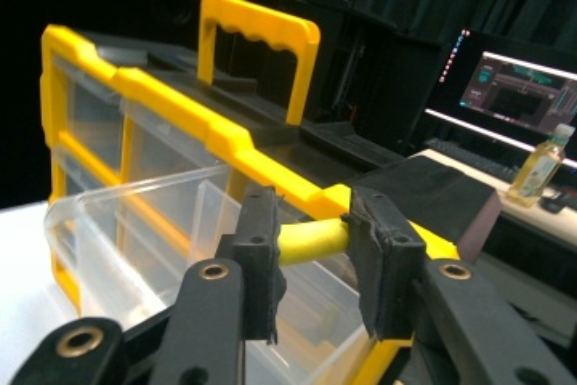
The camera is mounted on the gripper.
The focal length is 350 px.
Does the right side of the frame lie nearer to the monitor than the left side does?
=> yes
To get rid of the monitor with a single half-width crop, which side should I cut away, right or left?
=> right
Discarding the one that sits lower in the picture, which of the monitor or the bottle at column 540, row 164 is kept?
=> the monitor
